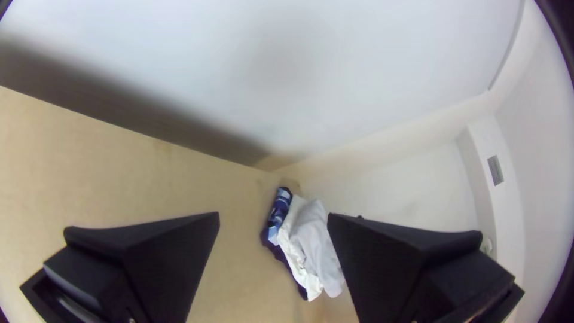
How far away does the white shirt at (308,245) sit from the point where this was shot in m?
0.540 metres

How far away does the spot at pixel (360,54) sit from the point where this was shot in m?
0.451 metres

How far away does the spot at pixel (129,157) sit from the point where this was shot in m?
0.277 metres

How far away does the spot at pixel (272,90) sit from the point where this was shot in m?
0.555 metres

